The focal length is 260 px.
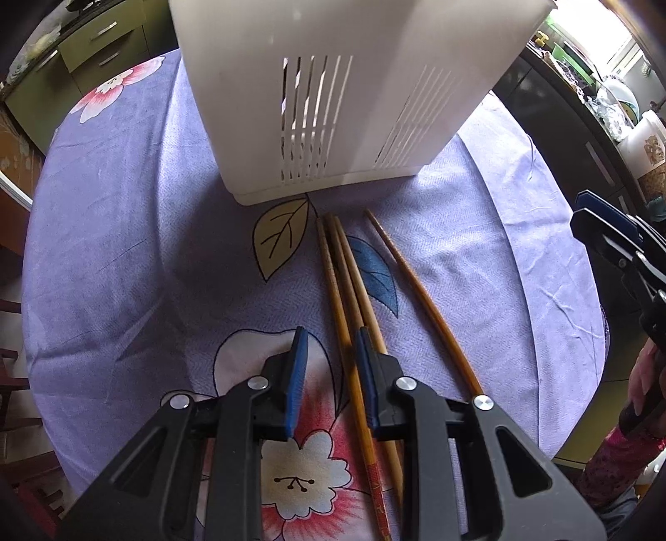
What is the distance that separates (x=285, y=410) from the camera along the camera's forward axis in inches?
2.80

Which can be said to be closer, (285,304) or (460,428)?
(460,428)

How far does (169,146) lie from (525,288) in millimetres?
296

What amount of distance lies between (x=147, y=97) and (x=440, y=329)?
325 mm

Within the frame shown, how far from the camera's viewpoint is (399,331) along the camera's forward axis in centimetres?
13.8

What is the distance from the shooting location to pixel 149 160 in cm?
14.2

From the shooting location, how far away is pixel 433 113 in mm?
100

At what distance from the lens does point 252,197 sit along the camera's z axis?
13.6cm

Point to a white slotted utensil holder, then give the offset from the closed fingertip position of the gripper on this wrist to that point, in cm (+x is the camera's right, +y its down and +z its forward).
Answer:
(354, 83), offset (0.9, -10.4, -5.6)

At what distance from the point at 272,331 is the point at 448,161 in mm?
183

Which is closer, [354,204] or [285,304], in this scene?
[285,304]

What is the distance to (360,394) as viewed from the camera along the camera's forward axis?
0.399ft

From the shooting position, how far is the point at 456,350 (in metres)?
0.136

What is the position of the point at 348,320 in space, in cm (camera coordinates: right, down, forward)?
(0.9, 2.5, 13.5)

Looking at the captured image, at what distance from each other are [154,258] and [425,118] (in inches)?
6.58

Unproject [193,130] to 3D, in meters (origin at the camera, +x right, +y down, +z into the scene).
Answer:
(-0.105, -0.109, 0.153)

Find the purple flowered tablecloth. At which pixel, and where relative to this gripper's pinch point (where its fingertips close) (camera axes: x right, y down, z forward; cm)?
(124, 250), offset (-13.2, -4.9, -0.6)

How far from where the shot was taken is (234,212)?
0.141 meters

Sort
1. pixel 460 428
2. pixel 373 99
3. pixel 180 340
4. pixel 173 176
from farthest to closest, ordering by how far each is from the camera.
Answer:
pixel 173 176 → pixel 180 340 → pixel 373 99 → pixel 460 428
